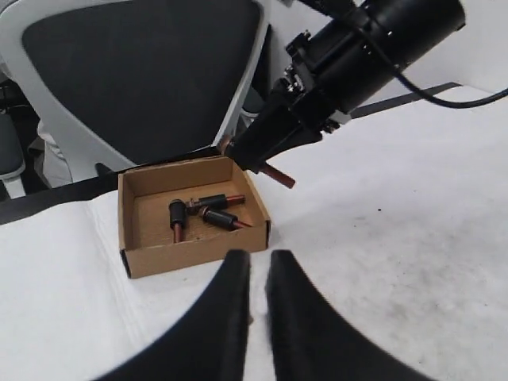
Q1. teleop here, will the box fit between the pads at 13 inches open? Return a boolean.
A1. true

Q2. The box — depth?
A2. 20.6 inches

